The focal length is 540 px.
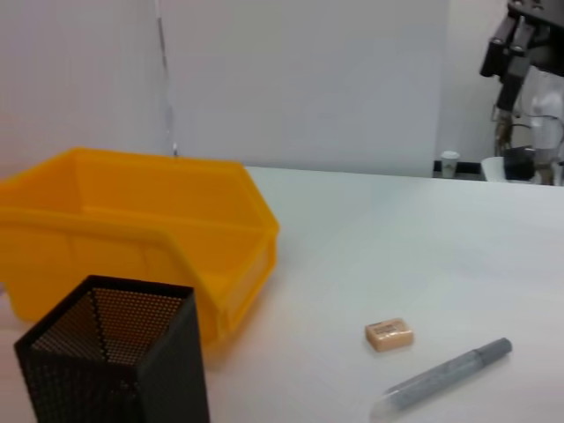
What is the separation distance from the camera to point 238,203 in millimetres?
492

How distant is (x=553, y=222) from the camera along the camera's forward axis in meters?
0.629

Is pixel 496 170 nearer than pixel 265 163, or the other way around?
pixel 265 163

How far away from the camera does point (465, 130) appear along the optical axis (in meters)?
2.664

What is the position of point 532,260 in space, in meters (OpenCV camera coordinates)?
(0.262, 0.048, 0.553)

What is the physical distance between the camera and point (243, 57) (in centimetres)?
78.4

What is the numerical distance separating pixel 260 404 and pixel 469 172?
8.790 ft

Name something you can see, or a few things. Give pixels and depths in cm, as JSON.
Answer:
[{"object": "tiny beige rectangular eraser", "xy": [388, 333], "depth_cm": 43.0}, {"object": "grey pen", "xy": [445, 374], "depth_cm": 38.9}]

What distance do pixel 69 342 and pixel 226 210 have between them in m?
0.211

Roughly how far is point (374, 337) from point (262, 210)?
0.150 m

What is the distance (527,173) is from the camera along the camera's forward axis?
1955 millimetres

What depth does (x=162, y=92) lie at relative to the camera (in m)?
0.817

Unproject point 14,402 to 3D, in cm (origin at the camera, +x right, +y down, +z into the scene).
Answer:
(-18.8, 13.6, 39.1)

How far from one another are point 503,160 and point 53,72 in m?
1.863

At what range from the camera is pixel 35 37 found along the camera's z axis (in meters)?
0.545

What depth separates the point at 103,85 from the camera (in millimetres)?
664

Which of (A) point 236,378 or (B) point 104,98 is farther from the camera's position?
(B) point 104,98

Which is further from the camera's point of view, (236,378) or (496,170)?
(496,170)
